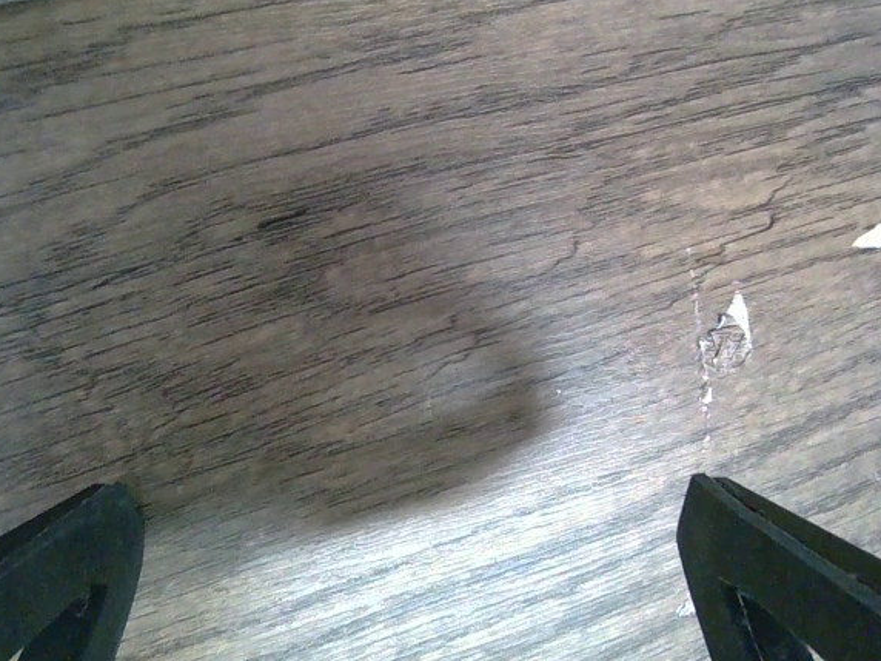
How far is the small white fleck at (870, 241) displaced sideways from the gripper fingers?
10.0 cm to the right.
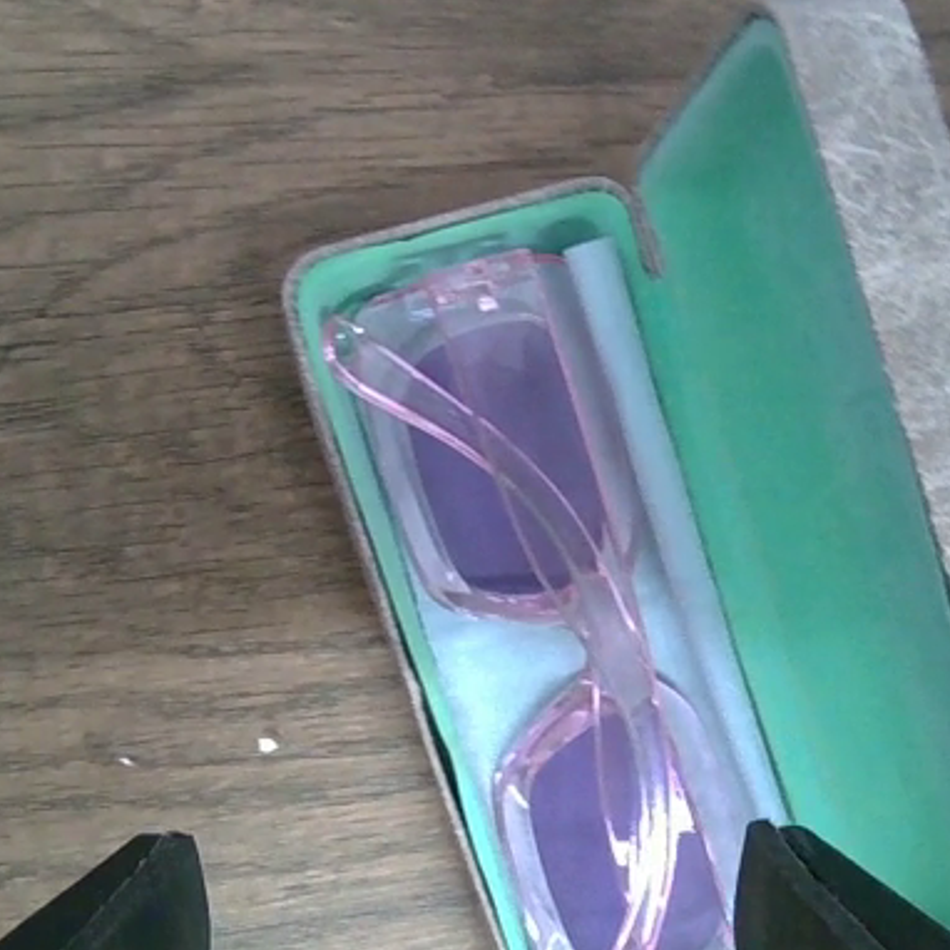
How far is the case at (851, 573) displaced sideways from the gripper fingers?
5.3 cm to the right.
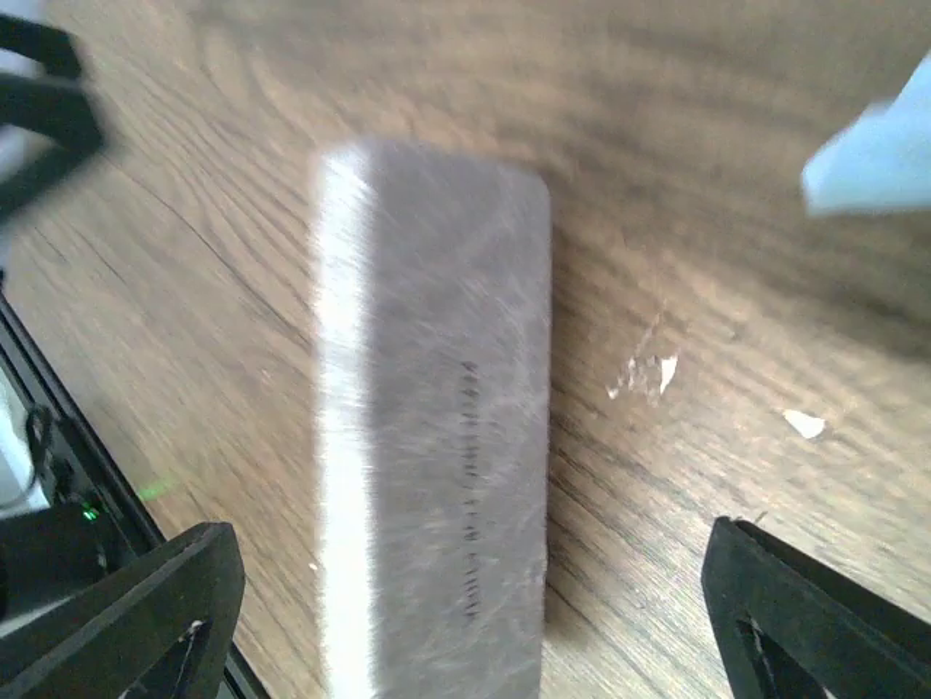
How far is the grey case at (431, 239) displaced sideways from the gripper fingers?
0.9 cm to the left.
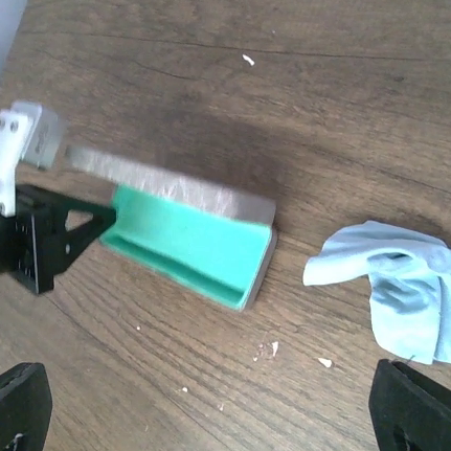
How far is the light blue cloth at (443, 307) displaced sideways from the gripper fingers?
13.5 cm to the right.
